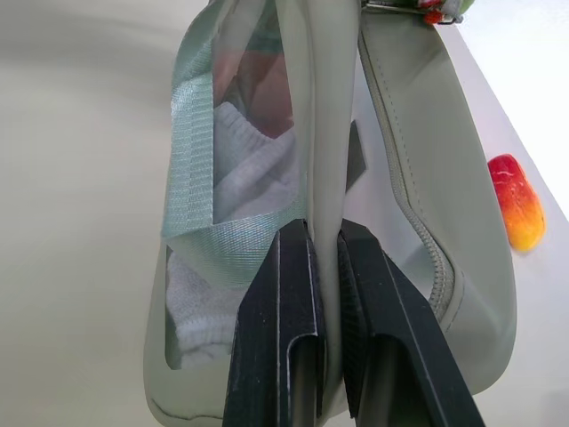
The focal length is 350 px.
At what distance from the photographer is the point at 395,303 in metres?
0.063

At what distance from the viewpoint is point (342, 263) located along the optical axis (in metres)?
0.073

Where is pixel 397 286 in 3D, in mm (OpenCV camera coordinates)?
(22, 14, 66)

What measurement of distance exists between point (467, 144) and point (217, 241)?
0.093 metres

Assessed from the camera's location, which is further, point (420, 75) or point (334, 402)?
point (420, 75)

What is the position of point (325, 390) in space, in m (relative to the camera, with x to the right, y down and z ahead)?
(0.009, 0.035, 0.069)

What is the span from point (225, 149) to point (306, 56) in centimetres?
6.6

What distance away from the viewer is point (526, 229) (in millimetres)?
402

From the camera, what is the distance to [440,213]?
11.0cm

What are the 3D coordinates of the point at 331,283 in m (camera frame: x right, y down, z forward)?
(0.011, 0.015, 0.075)

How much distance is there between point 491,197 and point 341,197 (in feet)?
0.212

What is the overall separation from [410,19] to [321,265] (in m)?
0.113

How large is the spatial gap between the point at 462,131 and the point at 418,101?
0.75 inches

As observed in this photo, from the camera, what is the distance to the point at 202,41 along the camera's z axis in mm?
166

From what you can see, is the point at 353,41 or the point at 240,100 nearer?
the point at 353,41

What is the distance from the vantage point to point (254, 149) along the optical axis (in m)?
0.152

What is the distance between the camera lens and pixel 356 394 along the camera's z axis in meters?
0.065

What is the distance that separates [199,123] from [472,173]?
11.8cm

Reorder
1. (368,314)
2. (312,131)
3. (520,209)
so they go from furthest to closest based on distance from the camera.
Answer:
(520,209)
(312,131)
(368,314)

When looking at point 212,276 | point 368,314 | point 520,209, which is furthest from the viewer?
point 520,209

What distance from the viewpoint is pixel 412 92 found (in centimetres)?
12.8

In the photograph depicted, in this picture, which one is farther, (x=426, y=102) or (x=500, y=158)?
(x=500, y=158)

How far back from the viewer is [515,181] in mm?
412
